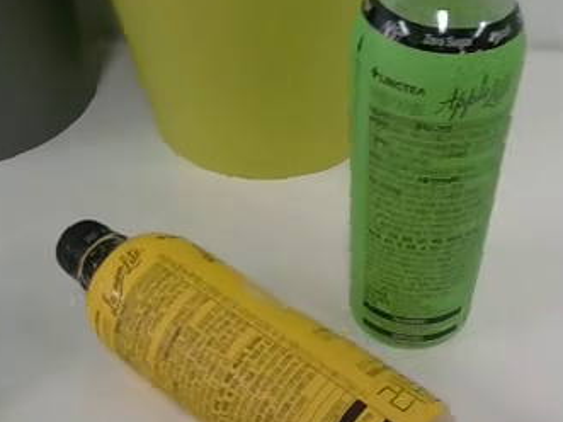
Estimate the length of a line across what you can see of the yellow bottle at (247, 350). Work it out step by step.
True span ≈ 5.6 cm
Edge pixels: (202, 419), (279, 303)
Apparent span = √((279 − 202)² + (419 − 303)²) = 139 px
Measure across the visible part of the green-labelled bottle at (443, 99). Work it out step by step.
True span ≈ 5.8 cm
Edge pixels: (352, 81), (511, 113)
Apparent span = √((511 − 352)² + (113 − 81)²) = 162 px
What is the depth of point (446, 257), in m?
0.285
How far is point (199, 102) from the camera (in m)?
0.382
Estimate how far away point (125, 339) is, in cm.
28.5
